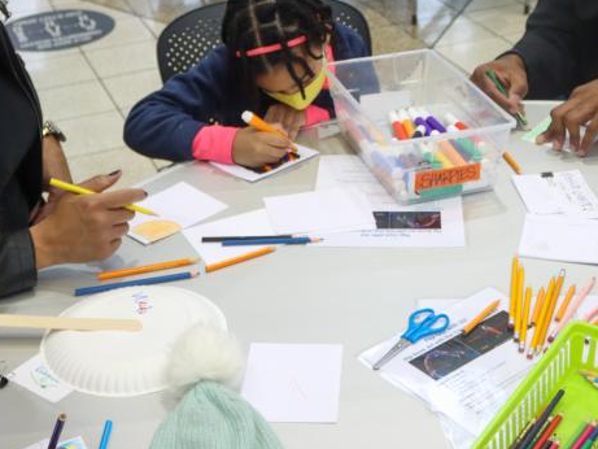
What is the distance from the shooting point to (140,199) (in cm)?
173

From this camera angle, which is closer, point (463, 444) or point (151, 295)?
point (463, 444)

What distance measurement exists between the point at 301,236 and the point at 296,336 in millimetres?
264

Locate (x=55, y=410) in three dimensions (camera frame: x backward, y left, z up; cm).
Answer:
(-133, 31, -24)

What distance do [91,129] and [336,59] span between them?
5.85 ft

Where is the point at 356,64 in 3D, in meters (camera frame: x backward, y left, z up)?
(-2.01, -0.11, 0.32)

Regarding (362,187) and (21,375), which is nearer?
(21,375)

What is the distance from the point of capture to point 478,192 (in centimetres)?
177

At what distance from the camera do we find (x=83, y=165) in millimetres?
3531

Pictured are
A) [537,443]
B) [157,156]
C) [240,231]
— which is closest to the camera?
[537,443]

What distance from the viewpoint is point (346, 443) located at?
1.25m

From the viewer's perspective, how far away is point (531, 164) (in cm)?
186

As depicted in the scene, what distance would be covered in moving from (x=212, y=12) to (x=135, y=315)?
1.14m

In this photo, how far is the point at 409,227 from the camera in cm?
167

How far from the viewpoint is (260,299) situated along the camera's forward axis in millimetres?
1520

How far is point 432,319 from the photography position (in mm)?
1431

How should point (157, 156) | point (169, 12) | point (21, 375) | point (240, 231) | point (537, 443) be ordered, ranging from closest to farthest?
point (537, 443), point (21, 375), point (240, 231), point (157, 156), point (169, 12)

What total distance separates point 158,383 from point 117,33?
11.8ft

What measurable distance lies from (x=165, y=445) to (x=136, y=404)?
0.34 feet

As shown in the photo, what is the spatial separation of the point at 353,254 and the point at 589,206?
43cm

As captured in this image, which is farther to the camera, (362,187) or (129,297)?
(362,187)

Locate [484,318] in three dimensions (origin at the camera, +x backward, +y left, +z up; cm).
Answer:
(-144, -26, -13)

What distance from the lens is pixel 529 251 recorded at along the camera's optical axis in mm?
1596
